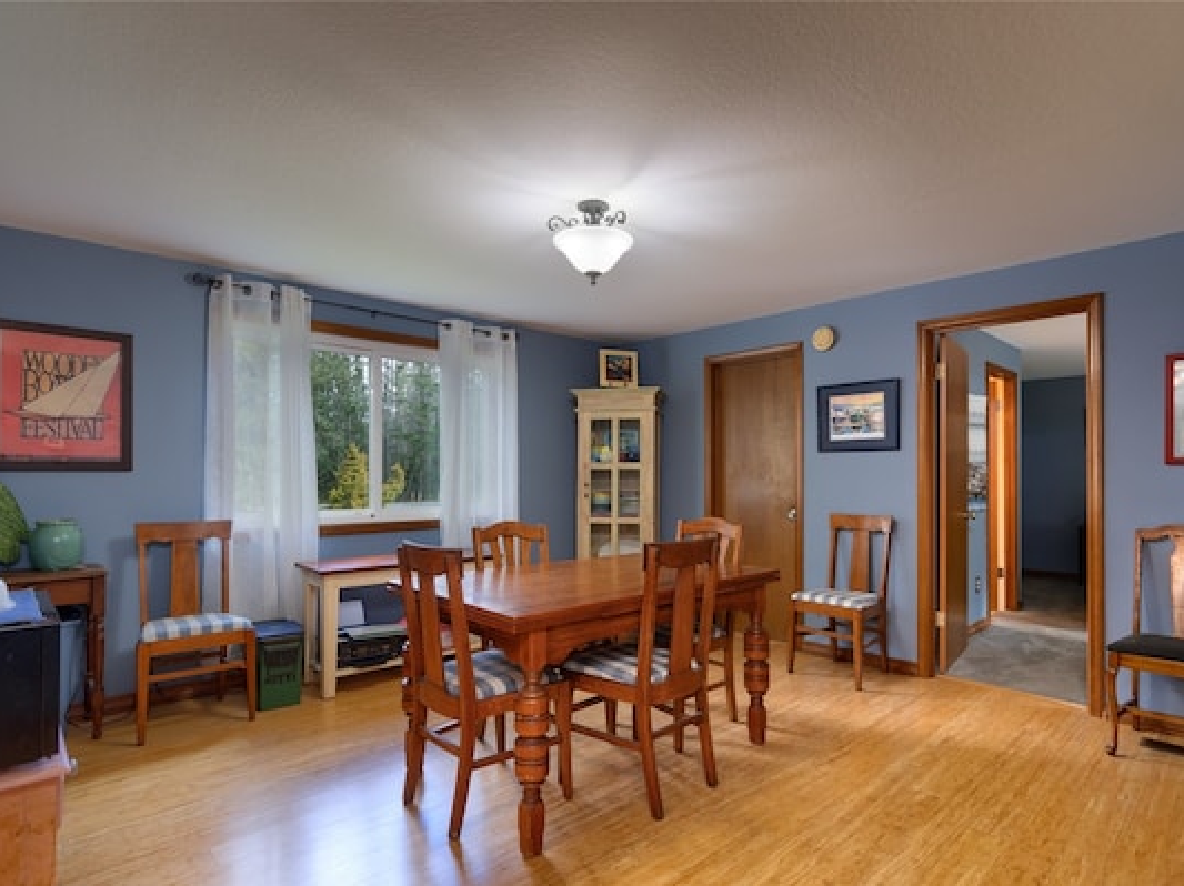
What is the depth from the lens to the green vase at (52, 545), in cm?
289.8
